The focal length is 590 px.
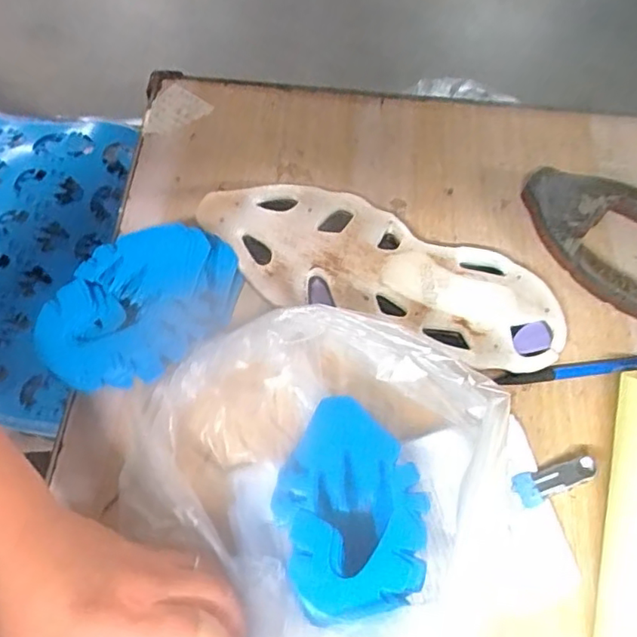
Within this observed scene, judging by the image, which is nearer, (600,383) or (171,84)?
(600,383)

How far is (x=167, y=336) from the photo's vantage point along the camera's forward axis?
15.87 inches

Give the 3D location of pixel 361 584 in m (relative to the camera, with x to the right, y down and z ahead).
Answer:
(0.022, 0.140, 0.313)

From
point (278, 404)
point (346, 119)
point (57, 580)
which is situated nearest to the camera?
point (57, 580)

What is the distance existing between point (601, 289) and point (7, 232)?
37.47 inches

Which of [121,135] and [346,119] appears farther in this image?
[121,135]

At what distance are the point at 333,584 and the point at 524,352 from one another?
0.219 meters

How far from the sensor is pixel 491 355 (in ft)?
1.411

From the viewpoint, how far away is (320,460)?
1.149ft

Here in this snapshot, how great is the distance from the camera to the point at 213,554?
347 millimetres

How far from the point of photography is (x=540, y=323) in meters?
0.443

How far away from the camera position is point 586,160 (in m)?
0.559

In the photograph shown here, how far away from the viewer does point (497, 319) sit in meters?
0.440

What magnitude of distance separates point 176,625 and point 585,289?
1.272 ft

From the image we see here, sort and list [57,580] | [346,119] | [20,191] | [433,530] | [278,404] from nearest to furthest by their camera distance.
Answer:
[57,580]
[433,530]
[278,404]
[346,119]
[20,191]

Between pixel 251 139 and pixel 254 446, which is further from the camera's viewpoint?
pixel 251 139

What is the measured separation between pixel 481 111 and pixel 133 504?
0.468 m

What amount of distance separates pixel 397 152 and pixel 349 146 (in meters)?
0.046

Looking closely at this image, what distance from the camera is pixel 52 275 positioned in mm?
1025

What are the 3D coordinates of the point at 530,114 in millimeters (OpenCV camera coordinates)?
(208, -200, 581)

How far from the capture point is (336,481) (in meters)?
0.345

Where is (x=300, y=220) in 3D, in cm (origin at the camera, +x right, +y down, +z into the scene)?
(-1.4, -7.9, 47.8)

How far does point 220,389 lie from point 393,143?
0.284 meters
